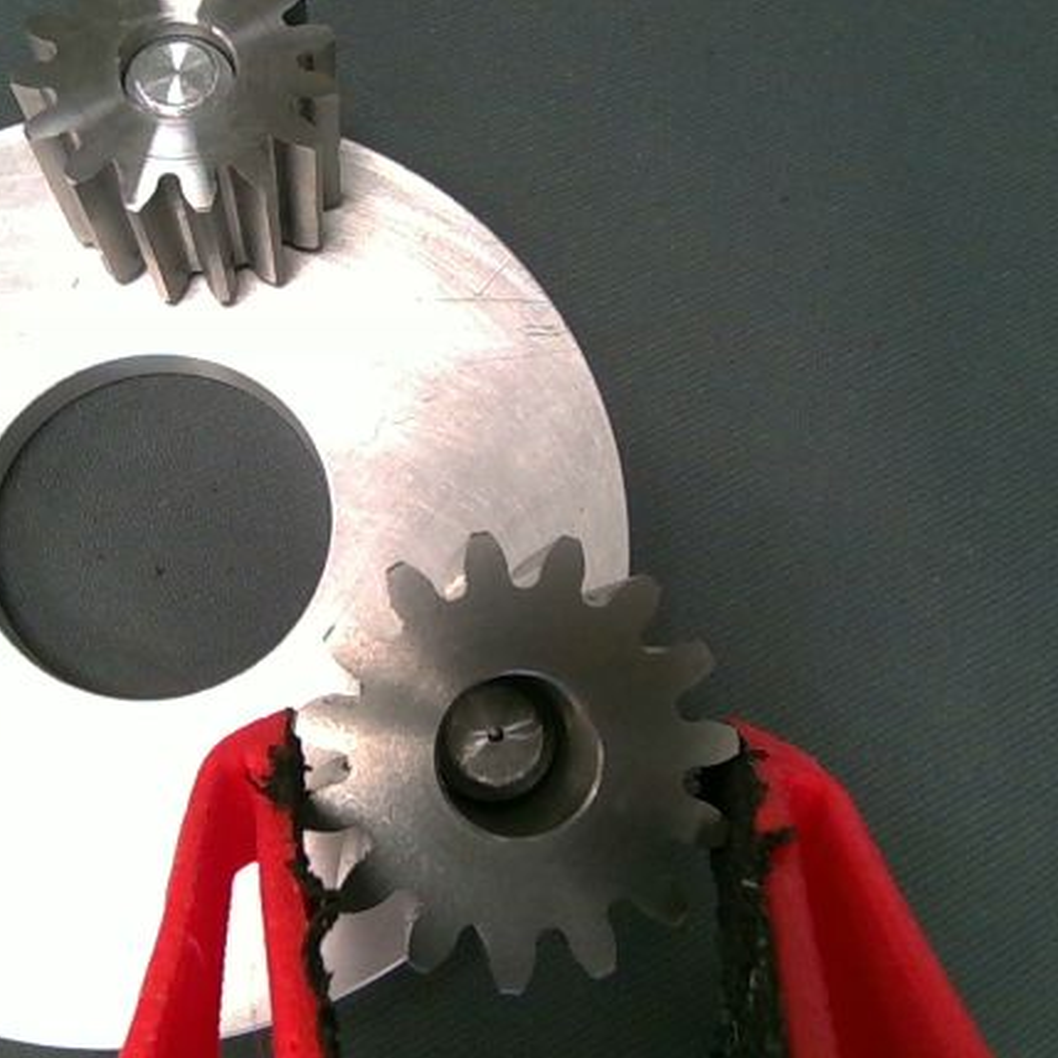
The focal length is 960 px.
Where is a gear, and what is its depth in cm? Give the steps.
Pixel: (178, 99)
Endpoints: (47, 177), (331, 63)
Apparent size = √((331 - 47)² + (177 - 63)²) = 306 px
Actual size ≈ 4.0 cm
Distance = focal length · actual size / apparent size = 960 · 4.0 / 306 = 12.5 cm
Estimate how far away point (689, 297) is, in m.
0.15
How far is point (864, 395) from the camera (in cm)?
15.3
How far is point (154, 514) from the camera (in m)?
0.14
